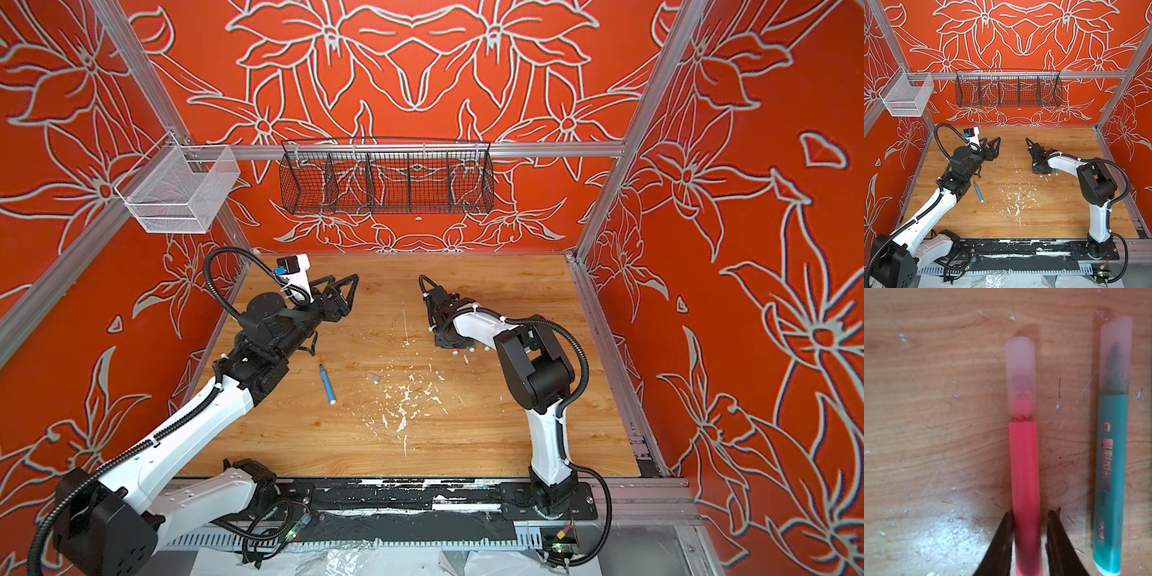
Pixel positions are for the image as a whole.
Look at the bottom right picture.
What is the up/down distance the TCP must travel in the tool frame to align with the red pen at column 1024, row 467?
up: 0.033 metres
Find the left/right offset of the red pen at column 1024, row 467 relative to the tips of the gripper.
left: 0.002 metres
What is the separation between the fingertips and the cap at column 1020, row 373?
0.079 metres
